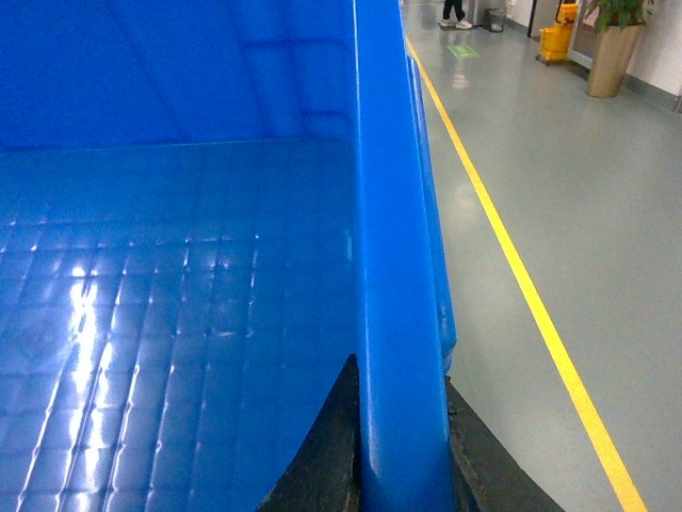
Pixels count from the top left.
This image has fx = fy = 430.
From where the picture was taken, the spot at [276, 463] is about 21.6 cm away.
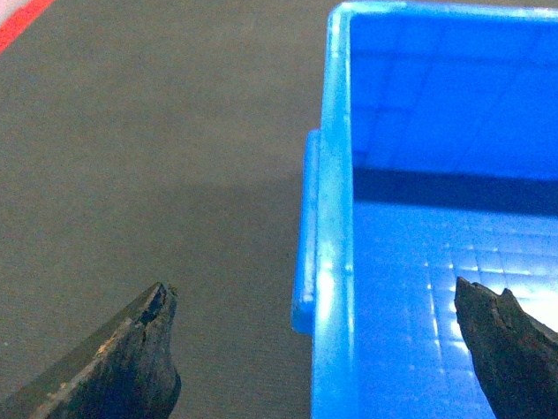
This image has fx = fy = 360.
From where the picture was taken, the spot at [456, 218] is about 33.9 cm away.
